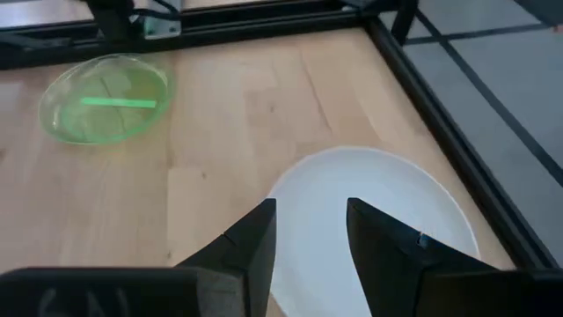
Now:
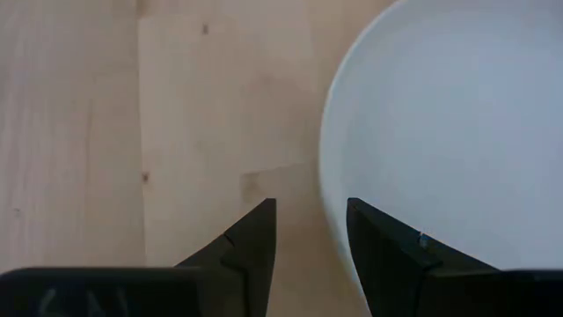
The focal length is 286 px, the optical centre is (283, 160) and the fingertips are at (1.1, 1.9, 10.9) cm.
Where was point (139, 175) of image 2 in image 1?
[165, 253]
